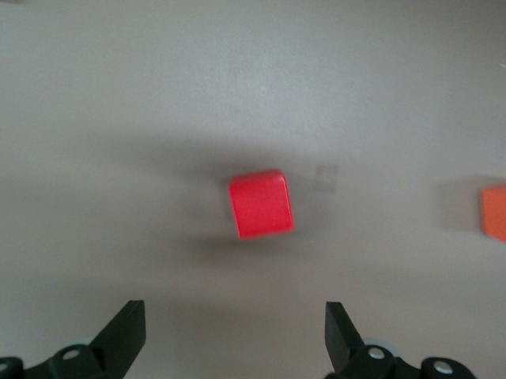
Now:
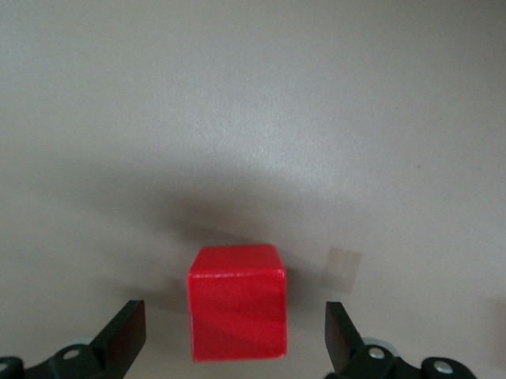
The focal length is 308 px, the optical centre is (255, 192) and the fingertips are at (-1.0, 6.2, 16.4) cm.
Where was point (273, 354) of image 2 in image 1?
[285, 228]
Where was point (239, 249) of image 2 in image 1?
[257, 174]
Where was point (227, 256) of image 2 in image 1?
[249, 176]
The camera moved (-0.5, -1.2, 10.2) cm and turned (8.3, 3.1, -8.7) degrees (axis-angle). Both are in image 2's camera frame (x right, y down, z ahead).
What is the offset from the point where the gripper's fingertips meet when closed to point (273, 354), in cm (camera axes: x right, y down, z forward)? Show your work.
Same point in image 1: (285, 228)
Lens distortion: small
Without the rotation = (285, 228) rotated by (-8.3, -3.1, 8.7) degrees = (260, 277)
Shift in y = 277 − 354 = -77 px
Pixels from centre = 277 − 192 = 85 px
Depth = (focal length × move down − pixels from centre × move ahead) ÷ shift = (308 × (-1.2) − 85 × 10.2) ÷ (-77) = (-369.6 − 867) ÷ (-77) = -1236.6 ÷ (-77) = 16.1 cm
Right of the camera = (x − centre x) × depth ÷ focal length = (273 − 255) × 16.1 ÷ 308 = 0.9 cm
Down from the camera = (y − centre y) × depth ÷ focal length = (354 − 192) × 16.1 ÷ 308 = 8.5 cm
Offset = (right, down, depth) − fingertips = (0.9, 8.5, 16.1) − (-1.0, 6.2, 16.4) = (1.9, 2.3, -0.3) cm
Would the fingertips close on that exact spot? no
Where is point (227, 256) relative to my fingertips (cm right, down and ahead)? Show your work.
Same point in image 1: (249, 176)
Lens distortion: small
Without the rotation = (249, 176) rotated by (-8.3, -3.1, 8.7) degrees = (231, 219)
Shift in y = 219 − 256 = -37 px
Pixels from centre = 219 − 192 = 27 px
Depth = (focal length × move down − pixels from centre × move ahead) ÷ shift = (308 × (-1.2) − 27 × 10.2) ÷ (-37) = (-369.6 − 275.4) ÷ (-37) = -645 ÷ (-37) = 17.4 cm
Right of the camera = (x − centre x) × depth ÷ focal length = (227 − 255) × 17.4 ÷ 308 = -1.6 cm
Down from the camera = (y − centre y) × depth ÷ focal length = (256 − 192) × 17.4 ÷ 308 = 3.6 cm
Offset = (right, down, depth) − fingertips = (-1.6, 3.6, 17.4) − (-1.0, 6.2, 16.4) = (-0.6, -2.6, 1.0) cm
Would the fingertips close on that exact spot? no
